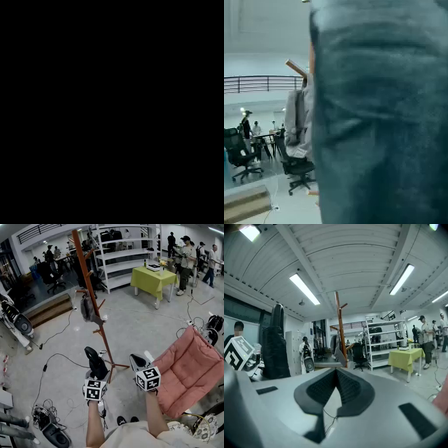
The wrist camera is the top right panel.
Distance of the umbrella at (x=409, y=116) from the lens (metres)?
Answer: 0.04 m
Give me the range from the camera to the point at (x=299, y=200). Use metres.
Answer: 1.98 m
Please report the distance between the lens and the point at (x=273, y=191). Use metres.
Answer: 2.29 m
